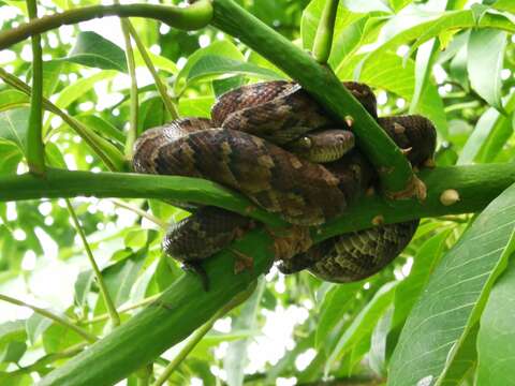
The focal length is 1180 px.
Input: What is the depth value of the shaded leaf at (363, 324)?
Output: 1.54 metres
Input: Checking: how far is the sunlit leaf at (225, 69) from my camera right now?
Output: 1.23 metres
